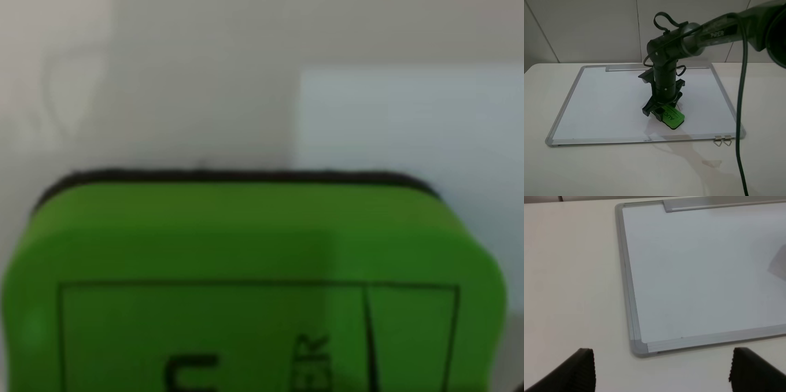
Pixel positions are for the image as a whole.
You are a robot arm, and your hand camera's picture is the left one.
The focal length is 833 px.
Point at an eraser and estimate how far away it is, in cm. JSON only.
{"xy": [256, 388], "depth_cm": 9.4}
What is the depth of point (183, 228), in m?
0.089
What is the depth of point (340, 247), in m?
0.090
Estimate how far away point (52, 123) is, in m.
0.109
